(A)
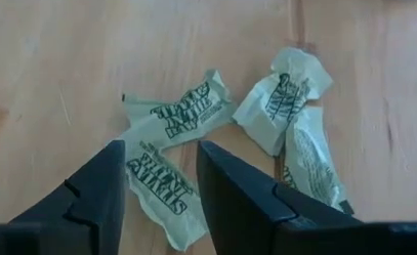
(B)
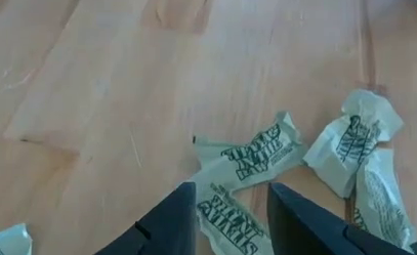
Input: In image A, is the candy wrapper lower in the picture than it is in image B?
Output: no
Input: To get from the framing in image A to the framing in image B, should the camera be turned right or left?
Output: left
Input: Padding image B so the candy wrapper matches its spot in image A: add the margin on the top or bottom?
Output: bottom
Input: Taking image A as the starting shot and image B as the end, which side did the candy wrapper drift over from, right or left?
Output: left
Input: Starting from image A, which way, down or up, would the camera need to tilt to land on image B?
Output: up
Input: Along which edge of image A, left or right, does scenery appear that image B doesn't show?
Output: right
